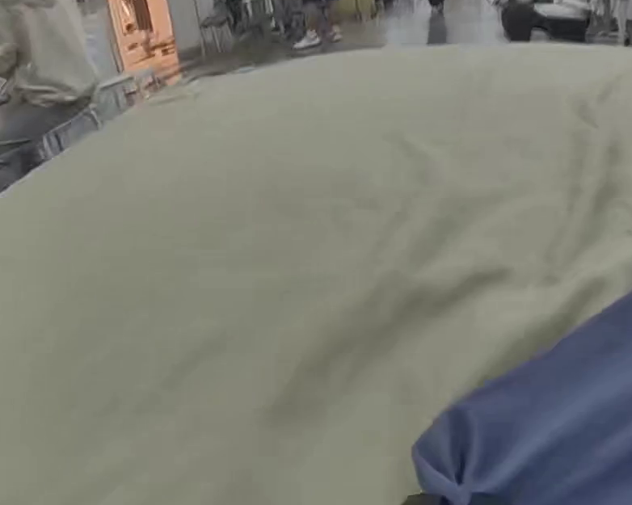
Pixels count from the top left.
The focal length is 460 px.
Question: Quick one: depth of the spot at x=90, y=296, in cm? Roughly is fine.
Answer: In camera coordinates, the spot at x=90, y=296 has a depth of 28 cm.

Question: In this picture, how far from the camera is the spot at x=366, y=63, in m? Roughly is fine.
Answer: Seen from the camera, the spot at x=366, y=63 lies at a depth of 0.77 m.

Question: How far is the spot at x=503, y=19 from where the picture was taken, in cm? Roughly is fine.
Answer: From the lens, the spot at x=503, y=19 is about 343 cm away.

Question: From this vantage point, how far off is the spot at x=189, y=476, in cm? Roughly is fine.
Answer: From where the picture was taken, the spot at x=189, y=476 is about 15 cm away.

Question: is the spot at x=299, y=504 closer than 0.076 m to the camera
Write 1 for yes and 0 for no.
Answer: 0

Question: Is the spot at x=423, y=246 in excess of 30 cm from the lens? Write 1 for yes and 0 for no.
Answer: 0

